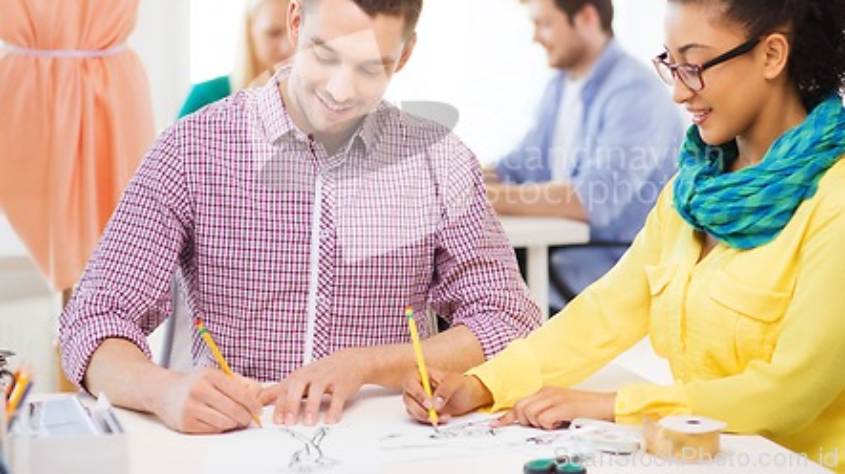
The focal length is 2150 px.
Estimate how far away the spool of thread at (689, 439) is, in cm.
215.6
